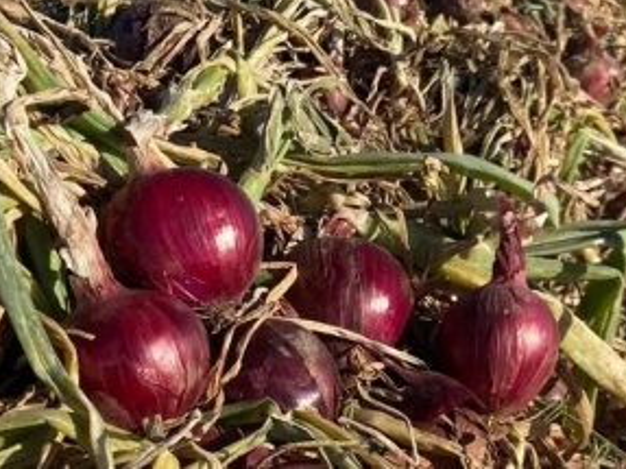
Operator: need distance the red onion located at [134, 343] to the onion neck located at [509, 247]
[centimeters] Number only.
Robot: 25.2
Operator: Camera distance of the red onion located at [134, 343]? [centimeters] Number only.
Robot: 100.5
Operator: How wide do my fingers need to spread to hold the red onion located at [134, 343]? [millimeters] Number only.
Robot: 63
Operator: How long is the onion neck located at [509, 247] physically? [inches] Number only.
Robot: 1.8
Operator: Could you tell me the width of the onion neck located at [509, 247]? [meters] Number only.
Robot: 0.012
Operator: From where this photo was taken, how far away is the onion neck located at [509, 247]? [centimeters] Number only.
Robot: 116.4
